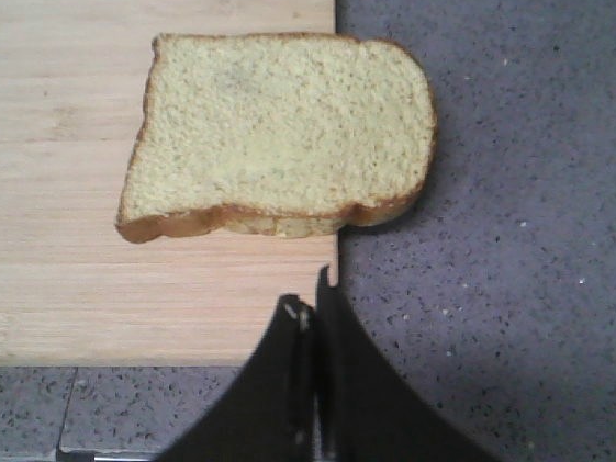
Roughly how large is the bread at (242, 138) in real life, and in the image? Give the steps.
Real span: about 13.9 cm
Edge pixels: (137, 138), (434, 138)
Span in the image = 434 - 137 = 297 px
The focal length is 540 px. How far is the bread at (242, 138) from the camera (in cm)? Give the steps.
Depth = focal length * real span / span in the image = 540 * 13.9 / 297 = 25.3 cm
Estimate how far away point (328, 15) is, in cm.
31.6
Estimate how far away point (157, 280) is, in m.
0.24
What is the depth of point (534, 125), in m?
0.29
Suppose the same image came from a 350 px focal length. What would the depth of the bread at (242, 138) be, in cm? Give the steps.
Depth = focal length * real span / span in the image = 350 * 13.9 / 297 = 16.4 cm
